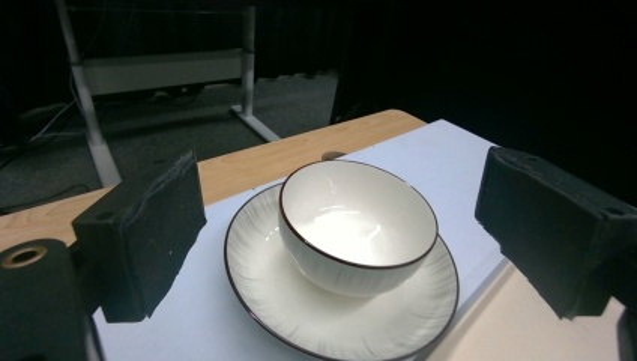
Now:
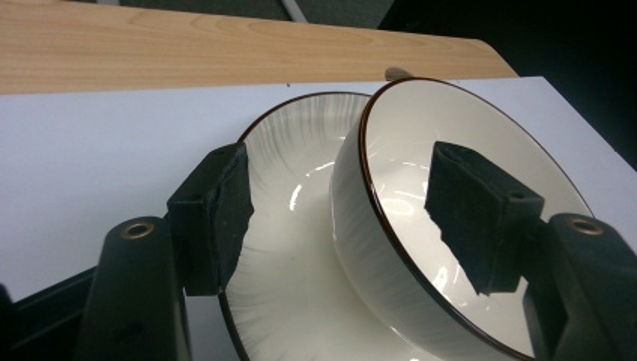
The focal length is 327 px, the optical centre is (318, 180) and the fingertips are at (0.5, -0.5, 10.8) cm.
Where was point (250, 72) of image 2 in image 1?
[229, 189]
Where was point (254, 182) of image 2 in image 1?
[243, 245]
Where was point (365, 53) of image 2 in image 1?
[304, 150]
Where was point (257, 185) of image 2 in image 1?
[245, 246]
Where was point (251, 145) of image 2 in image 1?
[236, 226]
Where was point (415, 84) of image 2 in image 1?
[310, 166]
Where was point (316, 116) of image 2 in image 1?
[271, 200]
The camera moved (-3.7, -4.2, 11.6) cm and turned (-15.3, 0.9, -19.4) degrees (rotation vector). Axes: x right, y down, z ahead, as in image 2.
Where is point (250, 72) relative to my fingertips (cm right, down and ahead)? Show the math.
In image 1: (229, 189)
Lens distortion: small, but the parallax is too slight for a reliable depth
Depth ≈ 24.5 cm
Right of the camera = (x - centre x) · depth / focal length = (250 - 318) · 24.5 / 327 = -5.1 cm
Down from the camera = (y - centre y) · depth / focal length = (72 - 180) · 24.5 / 327 = -8.1 cm
Offset = (right, down, depth) - fingertips = (-5.1, -8.1, 24.5) - (0.5, -0.5, 10.8) = (-5.6, -7.6, 13.7) cm
If I closed now, would that point be between the fingertips? no
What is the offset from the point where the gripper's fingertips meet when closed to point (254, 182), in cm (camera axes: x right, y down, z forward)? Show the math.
In image 1: (243, 245)
Lens distortion: small
With the camera's turn undone = (243, 245) rotated by (15.3, -0.9, 19.4) degrees = (236, 129)
Disparity in y = 129 - 182 = -53 px
Pixels from centre = 129 - 180 = -51 px
Depth = (focal length · move down - pixels from centre · move ahead) / disparity = (327 · (-4.2) - (-51) · 11.6) / (-53) = (-1373.4 - (-591.6)) / (-53) = -781.8 / (-53) = 14.8 cm
Right of the camera = (x - centre x) · depth / focal length = (254 - 318) · 14.8 / 327 = -2.9 cm
Down from the camera = (y - centre y) · depth / focal length = (182 - 180) · 14.8 / 327 = 0.1 cm
Offset = (right, down, depth) - fingertips = (-2.9, 0.1, 14.8) - (0.5, -0.5, 10.8) = (-3.4, 0.6, 4.0) cm
If I closed now, would that point be between the fingertips? no
